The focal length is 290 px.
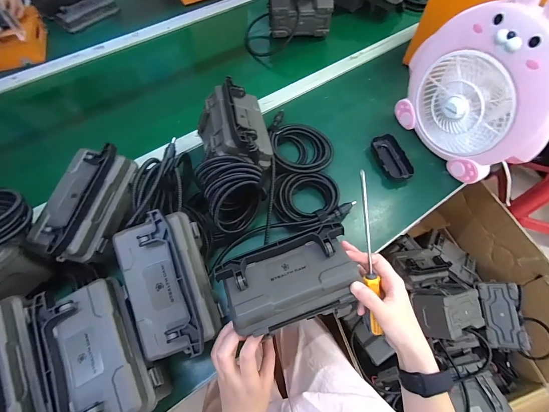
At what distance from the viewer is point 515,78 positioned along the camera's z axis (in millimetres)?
434

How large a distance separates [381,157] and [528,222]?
0.987 meters

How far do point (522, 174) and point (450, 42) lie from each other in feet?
3.868

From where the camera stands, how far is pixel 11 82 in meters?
0.742

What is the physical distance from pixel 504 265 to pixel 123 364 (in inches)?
37.39

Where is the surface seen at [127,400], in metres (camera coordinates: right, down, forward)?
(-0.162, 0.214, 0.319)

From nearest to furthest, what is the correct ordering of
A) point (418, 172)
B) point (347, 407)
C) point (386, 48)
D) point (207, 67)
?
1. point (347, 407)
2. point (418, 172)
3. point (386, 48)
4. point (207, 67)

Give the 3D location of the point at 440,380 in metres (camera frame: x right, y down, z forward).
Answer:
(0.205, 0.216, 0.358)

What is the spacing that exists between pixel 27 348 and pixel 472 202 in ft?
3.432

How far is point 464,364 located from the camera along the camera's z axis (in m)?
0.705

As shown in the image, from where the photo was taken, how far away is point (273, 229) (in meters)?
0.532

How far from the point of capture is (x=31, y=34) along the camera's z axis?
758mm

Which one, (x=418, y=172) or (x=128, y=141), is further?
(x=128, y=141)

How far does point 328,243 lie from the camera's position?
1.223ft

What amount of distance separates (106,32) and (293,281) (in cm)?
98.9

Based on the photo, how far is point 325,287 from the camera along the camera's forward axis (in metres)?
0.353

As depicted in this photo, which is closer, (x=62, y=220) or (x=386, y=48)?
(x=62, y=220)

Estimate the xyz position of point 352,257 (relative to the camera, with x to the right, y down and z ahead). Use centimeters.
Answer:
(10.8, 7.1, 40.1)

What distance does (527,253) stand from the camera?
0.752m

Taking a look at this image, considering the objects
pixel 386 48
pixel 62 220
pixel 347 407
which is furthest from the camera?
pixel 386 48

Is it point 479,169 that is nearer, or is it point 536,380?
point 479,169

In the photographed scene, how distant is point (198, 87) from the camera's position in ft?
2.858

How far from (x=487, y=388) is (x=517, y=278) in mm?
307
